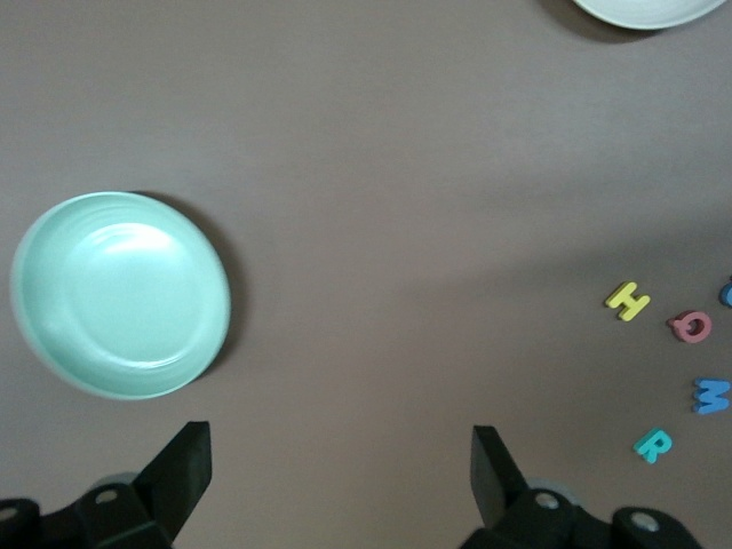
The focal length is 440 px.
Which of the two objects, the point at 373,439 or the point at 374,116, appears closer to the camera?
the point at 374,116

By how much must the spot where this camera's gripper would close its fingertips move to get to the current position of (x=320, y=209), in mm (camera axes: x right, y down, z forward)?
(-36, -129, 260)

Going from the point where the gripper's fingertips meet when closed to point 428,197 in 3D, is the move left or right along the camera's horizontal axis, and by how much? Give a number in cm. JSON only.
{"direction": "right", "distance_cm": 6.6}

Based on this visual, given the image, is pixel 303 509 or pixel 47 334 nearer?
pixel 47 334

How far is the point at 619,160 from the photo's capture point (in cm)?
42.0

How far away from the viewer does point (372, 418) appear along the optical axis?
467 millimetres

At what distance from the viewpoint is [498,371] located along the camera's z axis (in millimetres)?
459

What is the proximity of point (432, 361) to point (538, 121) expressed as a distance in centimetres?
25.3

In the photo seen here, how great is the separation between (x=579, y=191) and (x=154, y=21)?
42.0 centimetres

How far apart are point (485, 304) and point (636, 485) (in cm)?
27.5

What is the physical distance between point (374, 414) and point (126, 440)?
266 millimetres

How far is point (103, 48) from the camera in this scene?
39.5 cm

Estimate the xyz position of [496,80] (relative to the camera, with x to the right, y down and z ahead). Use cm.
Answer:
(11.7, -18.2, 40.4)

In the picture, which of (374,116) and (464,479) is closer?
(374,116)

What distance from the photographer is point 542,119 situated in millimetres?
411

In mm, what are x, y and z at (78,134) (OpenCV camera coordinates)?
(-271, -135, 408)

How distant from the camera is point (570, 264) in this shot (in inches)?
17.26

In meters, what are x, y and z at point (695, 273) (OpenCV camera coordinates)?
(0.329, -0.006, 0.443)

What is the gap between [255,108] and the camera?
0.406m

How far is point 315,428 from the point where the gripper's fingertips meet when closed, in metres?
0.322

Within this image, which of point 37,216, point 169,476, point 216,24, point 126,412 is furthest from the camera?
point 126,412

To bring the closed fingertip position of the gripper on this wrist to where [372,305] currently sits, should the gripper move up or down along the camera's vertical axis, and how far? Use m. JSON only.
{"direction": "up", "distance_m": 0.036}

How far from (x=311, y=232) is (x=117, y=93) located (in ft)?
0.711

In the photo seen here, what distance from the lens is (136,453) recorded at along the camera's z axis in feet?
1.545

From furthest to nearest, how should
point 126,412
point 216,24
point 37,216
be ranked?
point 126,412
point 37,216
point 216,24

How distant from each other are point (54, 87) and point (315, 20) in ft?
0.805

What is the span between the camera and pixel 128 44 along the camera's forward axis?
394 mm
